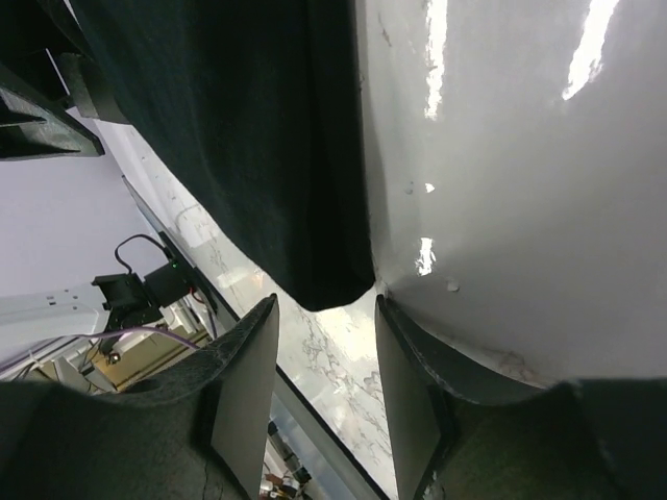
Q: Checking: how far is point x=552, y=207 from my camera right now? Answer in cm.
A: Around 7.3 centimeters.
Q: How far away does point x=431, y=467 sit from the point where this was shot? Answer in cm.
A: 6.9 centimeters from the camera.
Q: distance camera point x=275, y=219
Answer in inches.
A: 5.3 inches or so.
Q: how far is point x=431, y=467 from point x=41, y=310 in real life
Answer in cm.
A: I get 60.3 centimeters.
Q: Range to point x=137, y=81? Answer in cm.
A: 18.9 centimeters, roughly.
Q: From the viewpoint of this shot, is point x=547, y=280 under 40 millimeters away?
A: nope
